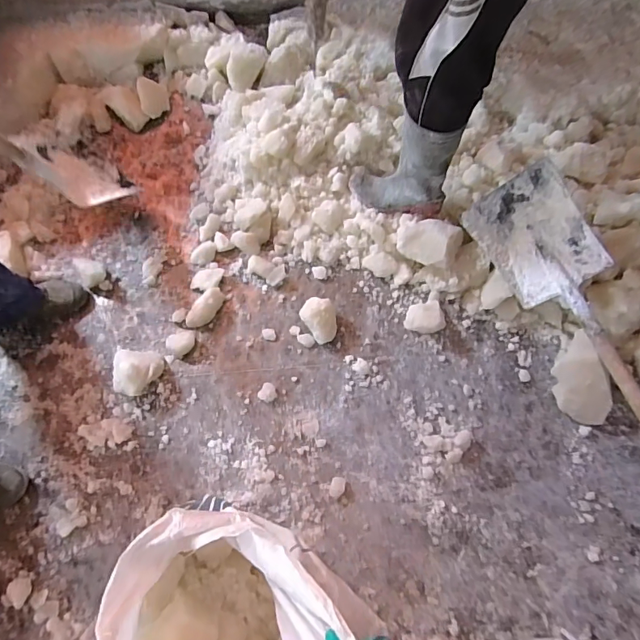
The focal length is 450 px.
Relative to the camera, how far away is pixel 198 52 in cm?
147.5

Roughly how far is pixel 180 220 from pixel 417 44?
82.2 centimetres

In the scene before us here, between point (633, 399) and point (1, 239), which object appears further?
point (1, 239)

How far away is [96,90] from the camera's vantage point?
4.772 ft

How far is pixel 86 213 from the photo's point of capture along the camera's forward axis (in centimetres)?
136.0

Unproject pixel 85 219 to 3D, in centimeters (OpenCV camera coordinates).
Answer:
(-70.1, -30.0, 135.0)

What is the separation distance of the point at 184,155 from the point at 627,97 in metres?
1.35

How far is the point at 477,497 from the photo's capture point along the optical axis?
1.06m

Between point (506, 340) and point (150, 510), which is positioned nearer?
point (150, 510)

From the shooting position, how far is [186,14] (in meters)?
1.46

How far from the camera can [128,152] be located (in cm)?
142.7

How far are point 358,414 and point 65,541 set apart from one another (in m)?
0.73

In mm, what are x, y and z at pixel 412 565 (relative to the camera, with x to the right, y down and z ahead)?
(203, 538, 991)

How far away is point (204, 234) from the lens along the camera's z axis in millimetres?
1329

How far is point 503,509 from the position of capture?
3.473 ft

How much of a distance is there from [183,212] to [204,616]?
1.04m

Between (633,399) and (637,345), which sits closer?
(633,399)

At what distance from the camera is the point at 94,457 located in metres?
1.09

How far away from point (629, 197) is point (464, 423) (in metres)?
0.72

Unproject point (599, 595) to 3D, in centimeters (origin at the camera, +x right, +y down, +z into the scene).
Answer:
(61.5, 60.7, 99.4)

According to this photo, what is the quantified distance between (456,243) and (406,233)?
5.44 inches
